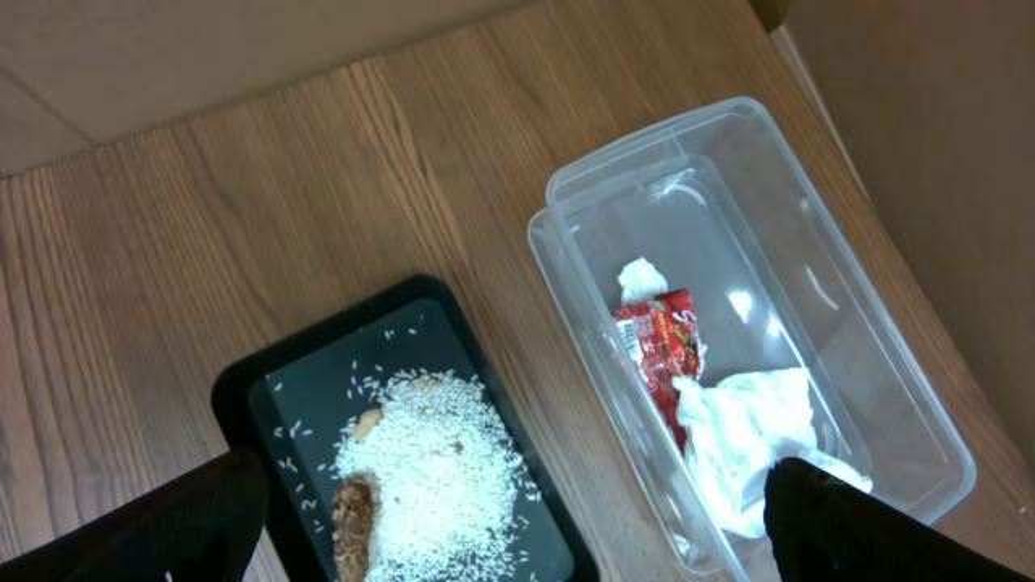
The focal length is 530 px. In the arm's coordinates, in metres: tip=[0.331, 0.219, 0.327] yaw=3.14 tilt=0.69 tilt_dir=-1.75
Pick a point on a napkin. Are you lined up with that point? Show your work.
Napkin: pixel (744, 437)
Going straight down, the gripper lands at: (457, 427)
Gap right in the image ≈ 0.220 m
Gap up in the image ≈ -0.006 m
Image right, in the arm's axes = (cos(yaw), sin(yaw)) = (cos(3.14), sin(3.14)) = (-1.000, 0.002)
Image up, in the arm's axes = (-sin(yaw), cos(yaw)) = (-0.002, -1.000)
Move = gap right × image right + gap up × image up = 0.220 × (-1.000, 0.002) + (-0.006) × (-0.002, -1.000) = (-0.220, 0.006) m
Goal = tip + move = (0.331, 0.219) + (-0.220, 0.006) = (0.111, 0.225) m
Distance to move = √((-0.220)² + 0.006²) = 0.220 m
Lined up (within 0.02 m)? 0.220 ≥ 0.02, so no
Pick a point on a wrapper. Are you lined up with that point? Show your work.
Wrapper: pixel (655, 341)
Going straight down, the gripper lands at: (457, 427)
Gap right in the image ≈ 0.147 m
Gap up in the image ≈ 0.066 m
Image right, in the arm's axes = (cos(yaw), sin(yaw)) = (cos(3.14), sin(3.14)) = (-1.000, 0.002)
Image up, in the arm's axes = (-sin(yaw), cos(yaw)) = (-0.002, -1.000)
Move = gap right × image right + gap up × image up = 0.147 × (-1.000, 0.002) + 0.066 × (-0.002, -1.000) = (-0.147, -0.066) m
Goal = tip + move = (0.331, 0.219) + (-0.147, -0.066) = (0.184, 0.153) m
Distance to move = √((-0.147)² + (-0.066)²) = 0.161 m
Lined up (within 0.02 m)? 0.161 ≥ 0.02, so no
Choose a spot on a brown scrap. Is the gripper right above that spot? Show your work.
Brown scrap: pixel (353, 516)
Going straight down, the gripper lands at: (457, 427)
Gap right in the image ≈ -0.072 m
Gap up in the image ≈ -0.062 m
Image right, in the arm's axes = (cos(yaw), sin(yaw)) = (cos(3.14), sin(3.14)) = (-1.000, 0.002)
Image up, in the arm's axes = (-sin(yaw), cos(yaw)) = (-0.002, -1.000)
Move = gap right × image right + gap up × image up = -0.072 × (-1.000, 0.002) + (-0.062) × (-0.002, -1.000) = (0.072, 0.062) m
Goal = tip + move = (0.331, 0.219) + (0.072, 0.062) = (0.403, 0.281) m
Distance to move = √(0.072² + 0.062²) = 0.095 m
Lined up (within 0.02 m)? 0.095 ≥ 0.02, so no
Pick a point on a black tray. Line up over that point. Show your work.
Black tray: pixel (277, 406)
Going straight down, the gripper lands at: (457, 427)
Gap right in the image ≈ -0.138 m
Gap up in the image ≈ 0.014 m
Image right, in the arm's axes = (cos(yaw), sin(yaw)) = (cos(3.14), sin(3.14)) = (-1.000, 0.002)
Image up, in the arm's axes = (-sin(yaw), cos(yaw)) = (-0.002, -1.000)
Move = gap right × image right + gap up × image up = -0.138 × (-1.000, 0.002) + 0.014 × (-0.002, -1.000) = (0.138, -0.014) m
Goal = tip + move = (0.331, 0.219) + (0.138, -0.014) = (0.469, 0.205) m
Distance to move = √(0.138² + (-0.014)²) = 0.139 m
Already lined up (within 0.02 m)? 0.139 ≥ 0.02, so no
